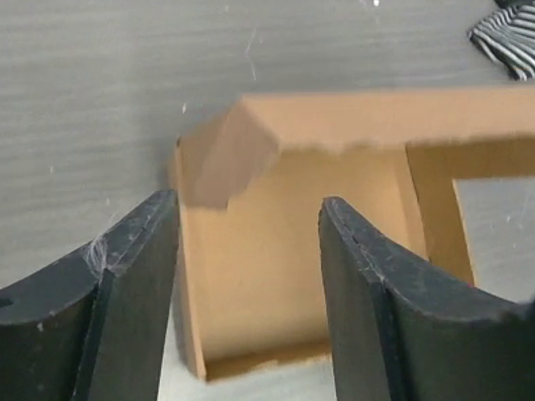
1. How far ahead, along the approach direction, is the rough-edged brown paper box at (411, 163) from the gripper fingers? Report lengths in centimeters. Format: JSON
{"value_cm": 25.1}
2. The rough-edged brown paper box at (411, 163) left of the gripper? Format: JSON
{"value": false}
